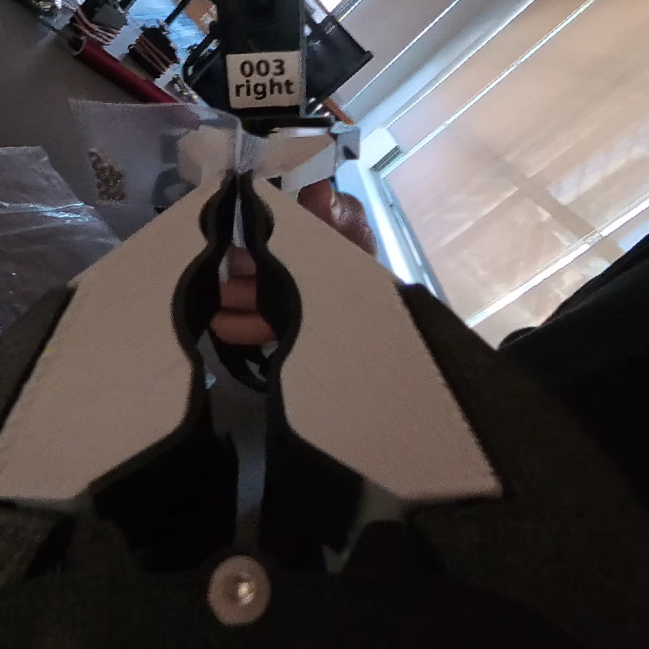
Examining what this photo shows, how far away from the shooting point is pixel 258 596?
57mm

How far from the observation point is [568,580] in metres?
0.07

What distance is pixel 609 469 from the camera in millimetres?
77

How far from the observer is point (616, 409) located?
276 millimetres

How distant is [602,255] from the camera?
257.6cm

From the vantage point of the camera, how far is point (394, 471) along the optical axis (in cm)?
7.2

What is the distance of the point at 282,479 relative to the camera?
0.269 feet

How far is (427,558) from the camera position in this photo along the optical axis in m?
0.07

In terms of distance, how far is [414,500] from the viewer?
7.0 centimetres
